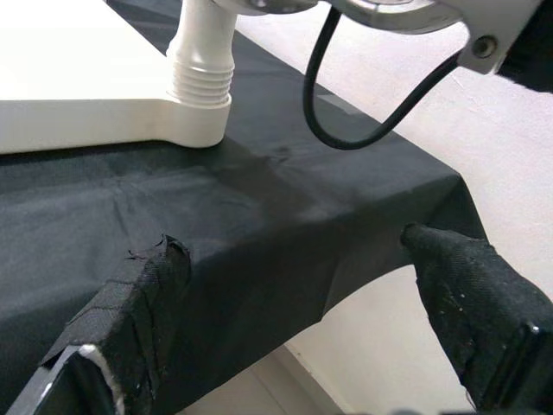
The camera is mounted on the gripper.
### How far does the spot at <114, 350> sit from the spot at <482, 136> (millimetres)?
490mm

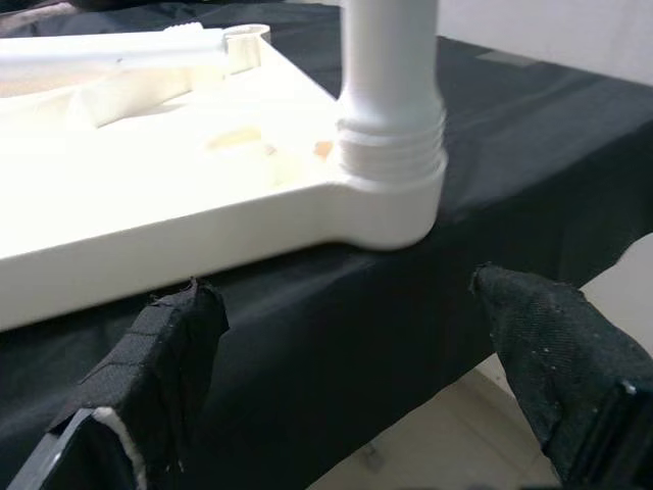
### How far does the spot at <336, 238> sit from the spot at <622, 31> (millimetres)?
475mm

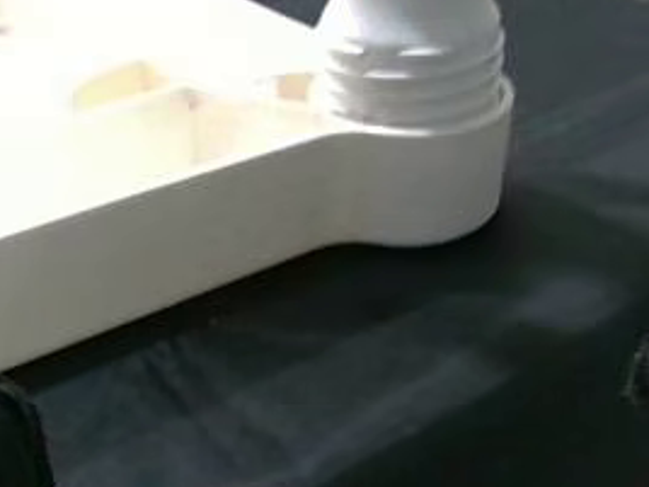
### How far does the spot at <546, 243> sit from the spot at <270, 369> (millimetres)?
98mm

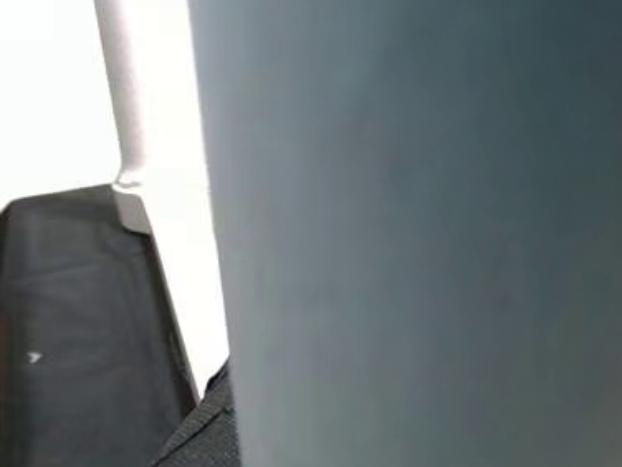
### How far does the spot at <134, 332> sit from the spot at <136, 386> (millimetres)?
40mm

